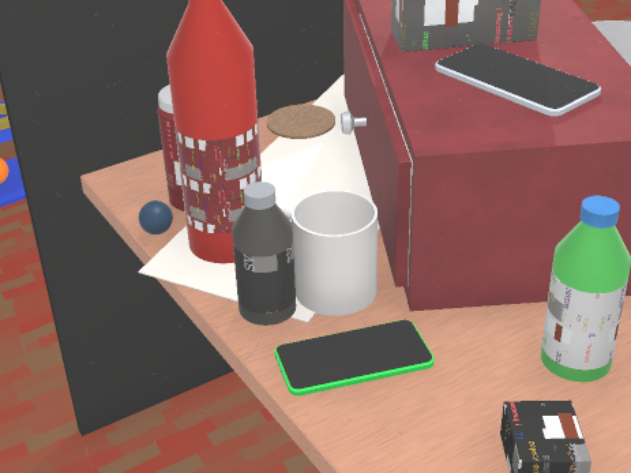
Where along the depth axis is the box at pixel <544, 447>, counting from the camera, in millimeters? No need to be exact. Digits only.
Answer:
784
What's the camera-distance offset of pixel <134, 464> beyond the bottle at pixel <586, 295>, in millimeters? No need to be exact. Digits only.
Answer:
923
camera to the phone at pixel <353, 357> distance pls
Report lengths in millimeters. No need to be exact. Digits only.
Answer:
922
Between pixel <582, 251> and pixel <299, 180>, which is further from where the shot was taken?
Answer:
pixel <299, 180>
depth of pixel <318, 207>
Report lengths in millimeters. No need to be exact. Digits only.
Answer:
1005
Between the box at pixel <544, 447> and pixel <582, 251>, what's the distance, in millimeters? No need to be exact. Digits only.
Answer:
169
